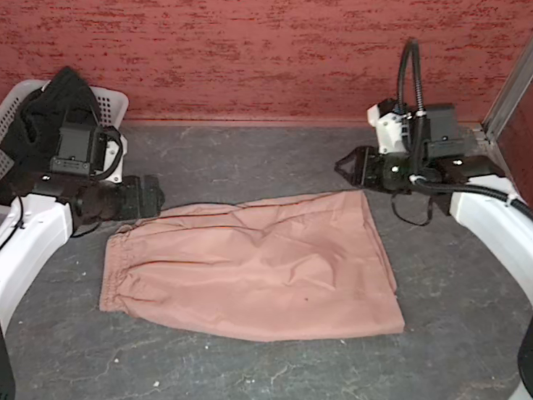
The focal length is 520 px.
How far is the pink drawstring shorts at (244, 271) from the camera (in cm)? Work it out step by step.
Actual span ≈ 52.4 cm
Edges: (102, 280), (386, 262)
Span in pixels = √((386 - 102)² + (280 - 262)²) = 285 px
Depth = focal length · actual span / span in pixels = 520 · 52.4 / 285 = 95.6 cm
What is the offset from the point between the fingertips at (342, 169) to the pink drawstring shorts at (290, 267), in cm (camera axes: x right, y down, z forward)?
-8.6, 17.7, 3.6
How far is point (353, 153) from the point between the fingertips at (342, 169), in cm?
7.3
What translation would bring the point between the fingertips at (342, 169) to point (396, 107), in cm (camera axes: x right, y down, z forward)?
6.4, -9.5, -9.0
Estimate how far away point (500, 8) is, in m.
1.037
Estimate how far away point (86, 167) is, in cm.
68.5
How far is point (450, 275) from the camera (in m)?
0.991
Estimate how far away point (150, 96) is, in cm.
121.8
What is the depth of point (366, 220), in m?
1.045
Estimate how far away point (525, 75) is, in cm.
113.5
